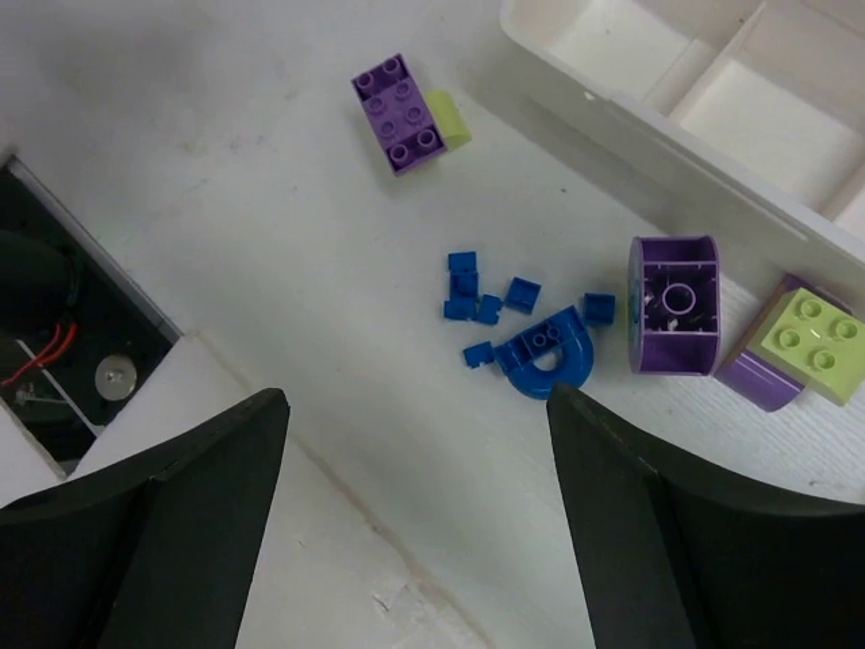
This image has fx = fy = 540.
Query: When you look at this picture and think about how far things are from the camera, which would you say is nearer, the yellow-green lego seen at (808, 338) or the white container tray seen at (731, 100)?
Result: It looks like the yellow-green lego is nearer.
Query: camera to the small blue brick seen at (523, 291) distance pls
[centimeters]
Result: 29.1cm from the camera.
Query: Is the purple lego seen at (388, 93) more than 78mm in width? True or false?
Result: False
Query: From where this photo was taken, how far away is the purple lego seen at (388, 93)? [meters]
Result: 0.286m from the camera.
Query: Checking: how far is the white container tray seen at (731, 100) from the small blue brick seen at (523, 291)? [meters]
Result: Roughly 0.150m.
